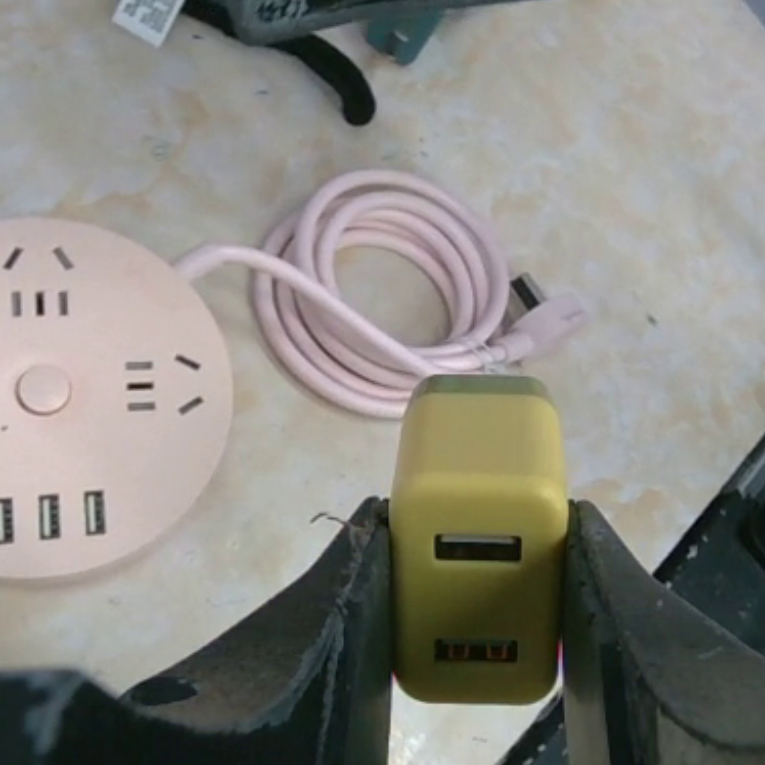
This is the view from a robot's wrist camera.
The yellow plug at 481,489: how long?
I make the yellow plug at 481,489 about 5.1 cm.

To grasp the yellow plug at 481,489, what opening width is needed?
Somewhere near 2.4 cm.

